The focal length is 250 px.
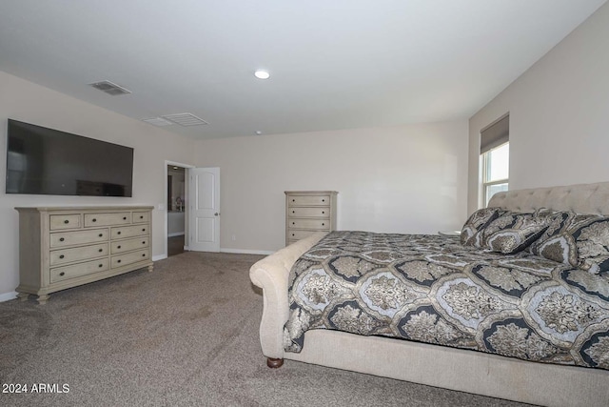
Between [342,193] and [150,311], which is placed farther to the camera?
[342,193]

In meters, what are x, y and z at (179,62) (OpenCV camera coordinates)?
(-1.29, -1.45, 2.61)

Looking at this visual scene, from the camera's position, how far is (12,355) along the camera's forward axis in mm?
1840

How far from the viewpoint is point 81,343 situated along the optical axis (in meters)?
2.00

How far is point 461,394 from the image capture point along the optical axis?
4.95 ft

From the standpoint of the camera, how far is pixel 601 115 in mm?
1937

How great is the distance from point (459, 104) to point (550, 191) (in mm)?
1947

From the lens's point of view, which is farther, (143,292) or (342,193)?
(342,193)

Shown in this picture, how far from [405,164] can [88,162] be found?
5.12m

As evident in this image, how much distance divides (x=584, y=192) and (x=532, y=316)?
54.9 inches

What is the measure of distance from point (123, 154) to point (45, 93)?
3.66 ft

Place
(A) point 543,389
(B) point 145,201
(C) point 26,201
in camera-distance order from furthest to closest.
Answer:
(B) point 145,201
(C) point 26,201
(A) point 543,389

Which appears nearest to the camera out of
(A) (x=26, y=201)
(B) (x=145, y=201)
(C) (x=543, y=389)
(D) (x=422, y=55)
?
(C) (x=543, y=389)

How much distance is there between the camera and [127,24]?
204cm

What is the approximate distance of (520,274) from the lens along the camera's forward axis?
137 cm

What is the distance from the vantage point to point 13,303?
2783mm

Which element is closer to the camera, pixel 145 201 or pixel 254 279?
pixel 254 279

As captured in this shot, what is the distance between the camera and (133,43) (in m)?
2.29

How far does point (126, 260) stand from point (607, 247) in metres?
4.87

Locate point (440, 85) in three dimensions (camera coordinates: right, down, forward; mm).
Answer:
(1667, -1450, 3119)

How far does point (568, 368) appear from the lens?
1277 millimetres

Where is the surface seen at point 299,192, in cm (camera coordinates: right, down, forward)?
(-10, -21, 468)

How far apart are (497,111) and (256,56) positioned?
328 cm
